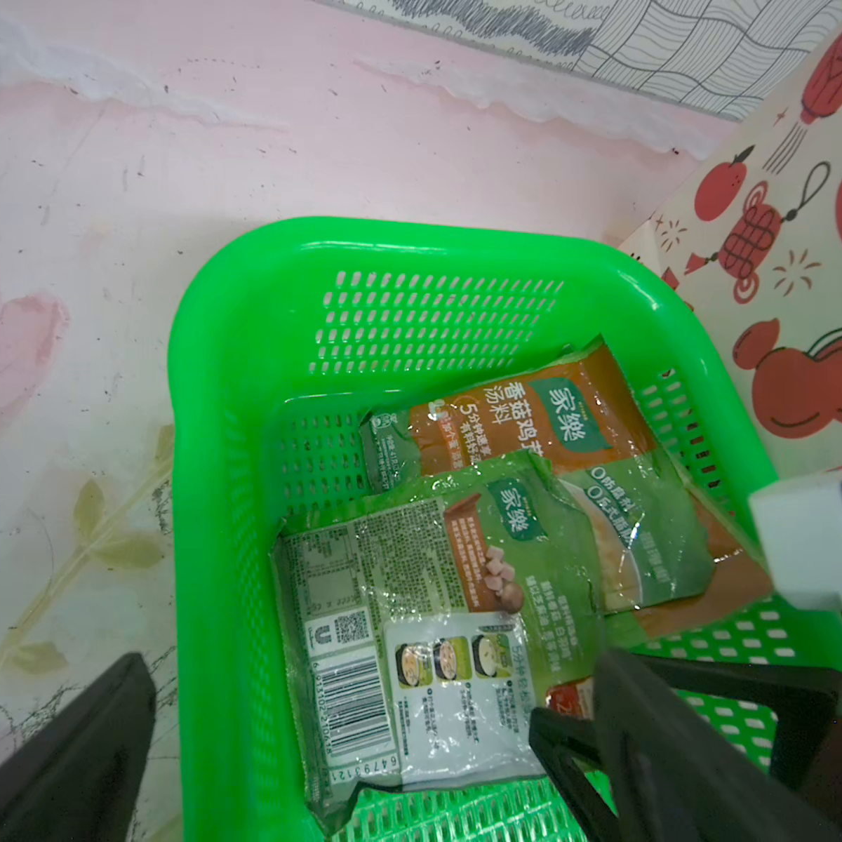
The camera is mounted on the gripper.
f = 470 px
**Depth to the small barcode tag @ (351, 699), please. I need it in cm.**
20.6cm

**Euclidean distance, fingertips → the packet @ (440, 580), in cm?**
12.8cm

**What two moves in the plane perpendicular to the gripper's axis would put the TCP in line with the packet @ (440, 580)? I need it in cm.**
3.1cm right / 7.5cm down

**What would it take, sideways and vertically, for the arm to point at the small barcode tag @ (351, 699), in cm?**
0.9cm left / 11.1cm down

